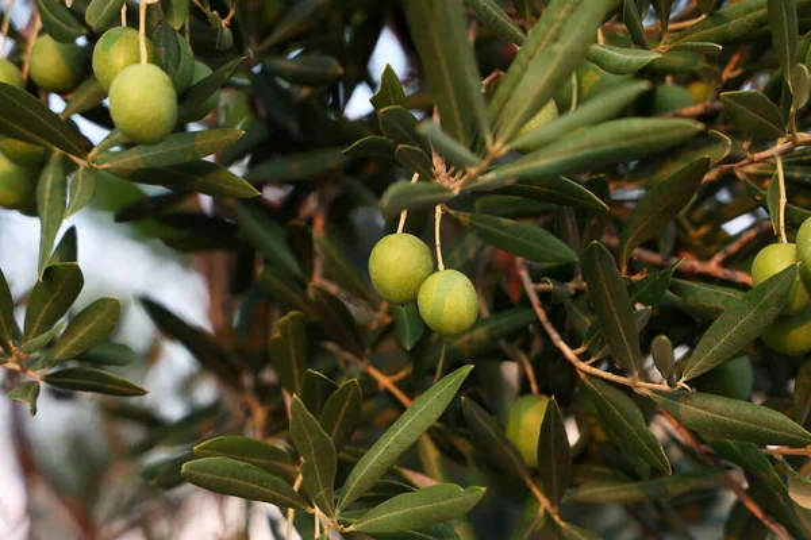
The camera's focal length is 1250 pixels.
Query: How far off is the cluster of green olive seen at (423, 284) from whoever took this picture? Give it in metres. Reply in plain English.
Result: The cluster of green olive seen at (423, 284) sits 0.369 m from the camera.
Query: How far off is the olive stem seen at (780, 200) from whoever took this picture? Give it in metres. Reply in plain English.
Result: The olive stem seen at (780, 200) sits 0.383 m from the camera.
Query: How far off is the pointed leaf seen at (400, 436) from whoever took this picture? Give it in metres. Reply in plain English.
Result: The pointed leaf seen at (400, 436) sits 0.365 m from the camera.
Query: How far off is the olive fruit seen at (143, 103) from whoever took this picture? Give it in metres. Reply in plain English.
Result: The olive fruit seen at (143, 103) sits 0.347 m from the camera.
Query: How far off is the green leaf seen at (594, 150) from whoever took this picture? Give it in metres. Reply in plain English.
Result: The green leaf seen at (594, 150) sits 0.315 m from the camera.
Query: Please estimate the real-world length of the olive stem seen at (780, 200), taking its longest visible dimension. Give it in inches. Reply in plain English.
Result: Along its longest axis, the olive stem seen at (780, 200) measures 1.1 in.
